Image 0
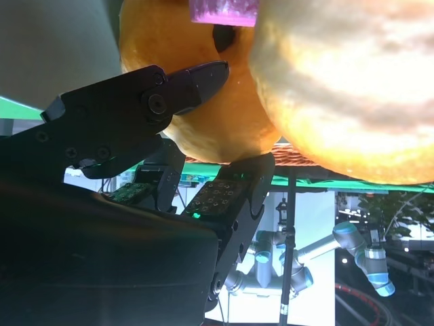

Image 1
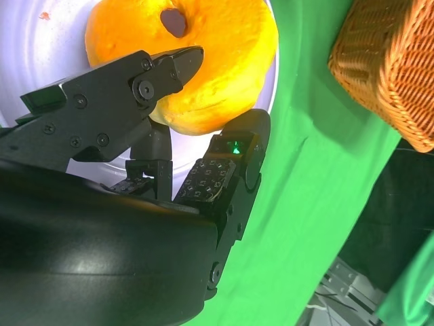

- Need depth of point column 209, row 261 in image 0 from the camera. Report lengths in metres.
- 0.07 m
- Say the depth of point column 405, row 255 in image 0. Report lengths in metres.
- 4.11 m
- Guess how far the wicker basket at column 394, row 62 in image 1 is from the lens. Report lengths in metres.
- 0.21 m
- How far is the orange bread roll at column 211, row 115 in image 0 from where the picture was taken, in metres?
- 0.11 m
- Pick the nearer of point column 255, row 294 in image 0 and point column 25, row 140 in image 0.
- Point column 25, row 140 in image 0
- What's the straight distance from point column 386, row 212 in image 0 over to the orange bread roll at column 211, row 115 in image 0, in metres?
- 3.33 m
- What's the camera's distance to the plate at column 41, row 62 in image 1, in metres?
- 0.15 m
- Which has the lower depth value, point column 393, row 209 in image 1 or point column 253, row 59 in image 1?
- Point column 253, row 59 in image 1
